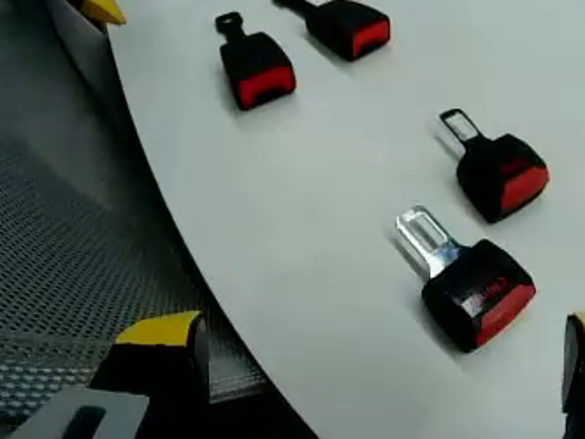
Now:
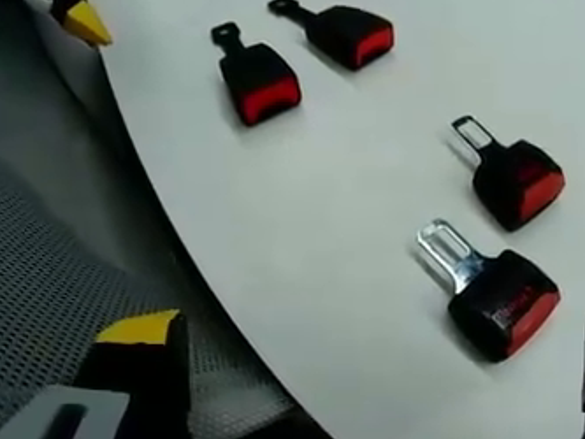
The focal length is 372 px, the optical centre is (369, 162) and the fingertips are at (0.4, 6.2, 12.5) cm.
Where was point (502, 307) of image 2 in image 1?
[473, 295]
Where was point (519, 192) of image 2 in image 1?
[500, 184]
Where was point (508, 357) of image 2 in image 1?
[478, 347]
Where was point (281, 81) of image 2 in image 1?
[277, 68]
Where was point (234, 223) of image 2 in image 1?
[224, 204]
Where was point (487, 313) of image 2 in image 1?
[457, 300]
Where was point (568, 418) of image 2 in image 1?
[546, 418]
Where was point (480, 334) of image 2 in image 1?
[451, 322]
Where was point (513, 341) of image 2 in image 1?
[483, 330]
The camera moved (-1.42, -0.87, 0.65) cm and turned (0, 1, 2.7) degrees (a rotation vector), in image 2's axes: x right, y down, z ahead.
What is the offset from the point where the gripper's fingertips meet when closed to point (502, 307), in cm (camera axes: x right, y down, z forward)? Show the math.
Same point in image 1: (473, 295)
Lens distortion: too large to triangulate
Depth: about 17.6 cm
Right of the camera: about 7.0 cm
Down from the camera: about 7.6 cm
Offset = (right, down, depth) - fingertips = (7.0, 7.6, 17.6) - (0.4, 6.2, 12.5) = (6.6, 1.4, 5.1) cm
Would the fingertips close on that exact spot? no
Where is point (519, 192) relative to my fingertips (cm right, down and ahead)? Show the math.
Same point in image 1: (500, 184)
Lens distortion: too large to triangulate
Depth: about 21.8 cm
Right of the camera: about 9.3 cm
Down from the camera: about 1.8 cm
Offset = (right, down, depth) - fingertips = (9.3, 1.8, 21.8) - (0.4, 6.2, 12.5) = (8.9, -4.4, 9.3) cm
Would the fingertips close on that exact spot? no
